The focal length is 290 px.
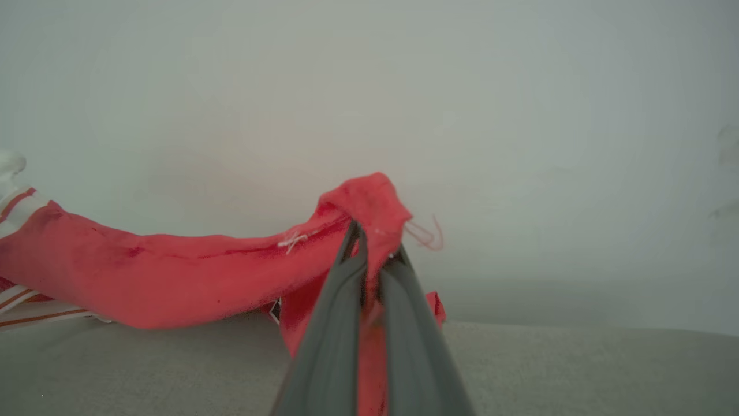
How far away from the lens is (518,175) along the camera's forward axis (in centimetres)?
31.6

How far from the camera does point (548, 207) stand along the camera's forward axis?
0.33m

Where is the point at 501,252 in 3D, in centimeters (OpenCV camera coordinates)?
(17.5, 6.2, 37.1)

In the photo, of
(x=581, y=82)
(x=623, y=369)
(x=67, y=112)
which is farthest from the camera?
(x=67, y=112)

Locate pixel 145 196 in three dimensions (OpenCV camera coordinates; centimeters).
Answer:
(-32.2, -1.3, 40.3)

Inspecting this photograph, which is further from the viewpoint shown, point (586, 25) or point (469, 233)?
point (469, 233)

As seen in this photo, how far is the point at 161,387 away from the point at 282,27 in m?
0.35

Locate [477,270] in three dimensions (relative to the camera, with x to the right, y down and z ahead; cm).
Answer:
(15.1, 9.0, 39.1)

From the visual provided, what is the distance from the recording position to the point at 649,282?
36.5 cm

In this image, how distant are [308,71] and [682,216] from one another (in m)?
0.46

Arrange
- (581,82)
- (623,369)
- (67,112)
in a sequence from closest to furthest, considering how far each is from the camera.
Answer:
(623,369)
(581,82)
(67,112)

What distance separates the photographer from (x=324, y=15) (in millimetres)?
283

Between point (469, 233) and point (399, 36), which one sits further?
point (469, 233)

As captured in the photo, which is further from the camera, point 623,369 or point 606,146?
point 606,146

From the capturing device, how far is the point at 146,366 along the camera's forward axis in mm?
241

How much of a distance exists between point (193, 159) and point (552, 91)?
0.42 meters

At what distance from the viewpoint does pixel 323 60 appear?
0.29m

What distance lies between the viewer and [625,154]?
28.9 centimetres

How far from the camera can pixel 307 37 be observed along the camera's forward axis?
0.952ft

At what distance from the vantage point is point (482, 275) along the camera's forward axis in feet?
1.29

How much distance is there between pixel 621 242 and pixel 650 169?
9.8 centimetres

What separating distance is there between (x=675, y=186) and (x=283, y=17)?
1.512 ft

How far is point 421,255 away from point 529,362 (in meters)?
0.18
